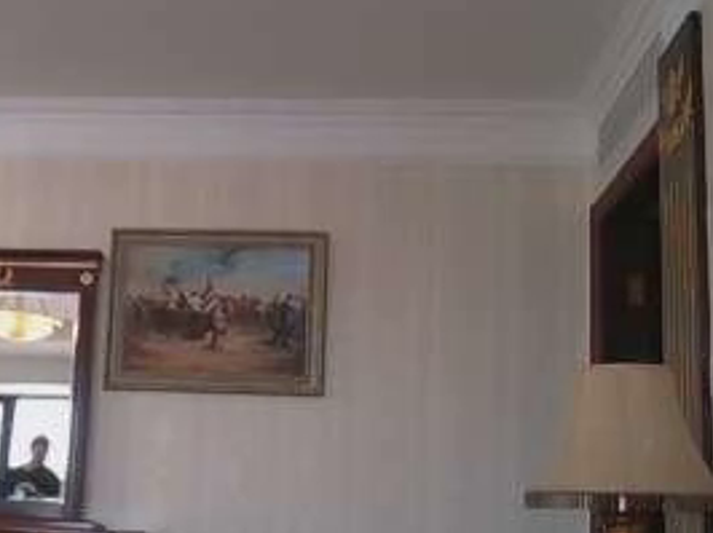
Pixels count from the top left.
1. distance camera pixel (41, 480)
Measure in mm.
Around 3583mm
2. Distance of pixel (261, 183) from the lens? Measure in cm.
Around 389.3cm
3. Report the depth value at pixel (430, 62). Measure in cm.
Around 363.5cm
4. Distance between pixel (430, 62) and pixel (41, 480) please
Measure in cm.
Around 197.7cm
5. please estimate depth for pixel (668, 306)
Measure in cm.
Around 286.6cm
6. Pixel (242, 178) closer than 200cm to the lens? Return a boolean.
False
